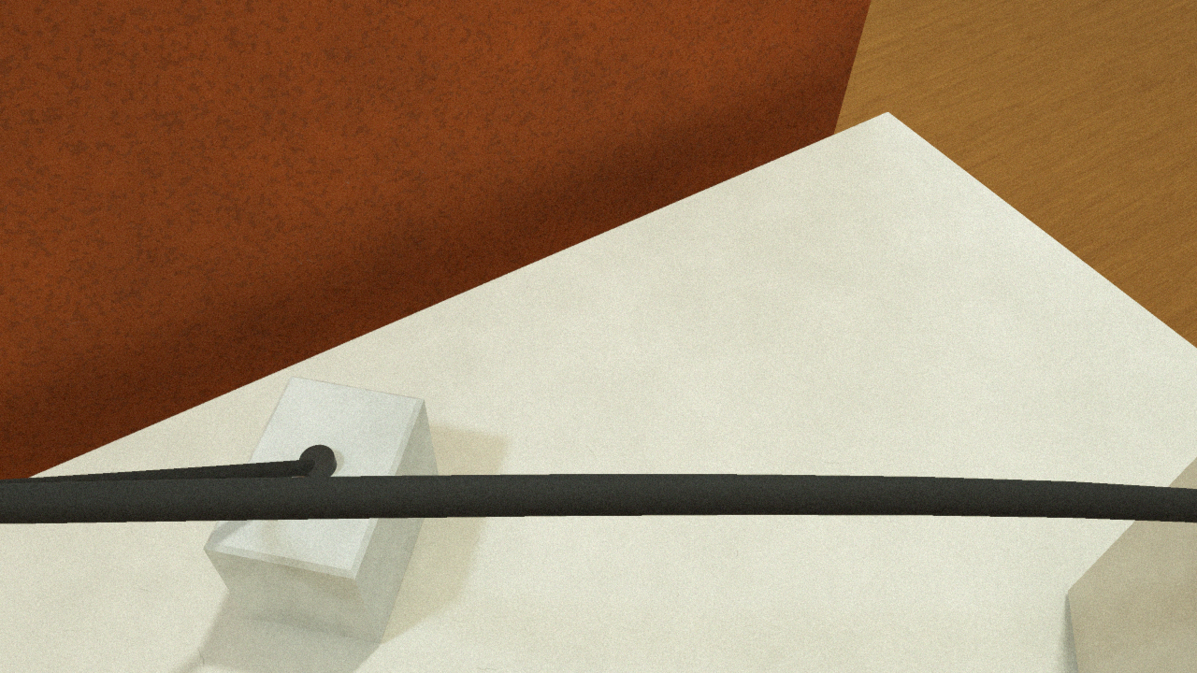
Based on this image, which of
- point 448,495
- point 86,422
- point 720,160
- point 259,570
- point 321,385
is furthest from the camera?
point 720,160

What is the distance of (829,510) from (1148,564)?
258 mm

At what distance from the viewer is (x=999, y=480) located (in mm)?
148

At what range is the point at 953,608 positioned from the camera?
0.390 m

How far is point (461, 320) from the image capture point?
0.481 metres

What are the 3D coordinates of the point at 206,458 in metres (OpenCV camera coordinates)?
(-0.176, 0.055, 0.425)

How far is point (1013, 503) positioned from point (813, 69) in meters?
0.509

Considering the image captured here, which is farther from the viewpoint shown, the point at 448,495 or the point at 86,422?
the point at 86,422

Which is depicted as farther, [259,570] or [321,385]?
[321,385]

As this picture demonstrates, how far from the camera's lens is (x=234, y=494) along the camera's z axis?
130mm

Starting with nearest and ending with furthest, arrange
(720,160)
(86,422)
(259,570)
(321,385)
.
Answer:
(259,570) < (321,385) < (86,422) < (720,160)

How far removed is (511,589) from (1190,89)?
1883 mm

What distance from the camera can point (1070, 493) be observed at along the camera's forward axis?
15.0 centimetres

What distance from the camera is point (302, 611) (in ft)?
1.182

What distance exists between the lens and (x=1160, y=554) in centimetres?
32.6

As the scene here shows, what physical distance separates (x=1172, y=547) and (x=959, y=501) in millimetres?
230

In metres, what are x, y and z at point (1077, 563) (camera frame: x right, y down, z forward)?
(0.206, 0.097, 0.405)

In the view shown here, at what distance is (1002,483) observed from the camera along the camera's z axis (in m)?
0.147

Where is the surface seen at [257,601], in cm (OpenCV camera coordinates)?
(-13.0, 10.1, 36.1)

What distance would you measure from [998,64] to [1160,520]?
73.04 inches

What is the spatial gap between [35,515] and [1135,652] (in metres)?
0.345

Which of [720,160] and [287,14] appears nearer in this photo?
[287,14]

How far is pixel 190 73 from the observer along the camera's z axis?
0.381 metres
